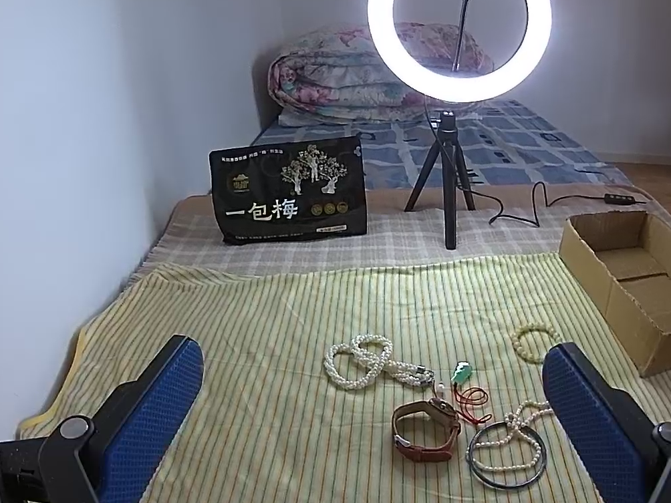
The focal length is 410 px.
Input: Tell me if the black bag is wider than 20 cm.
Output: no
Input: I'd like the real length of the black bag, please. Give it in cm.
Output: 23.9 cm
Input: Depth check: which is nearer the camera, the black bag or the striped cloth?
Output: the striped cloth
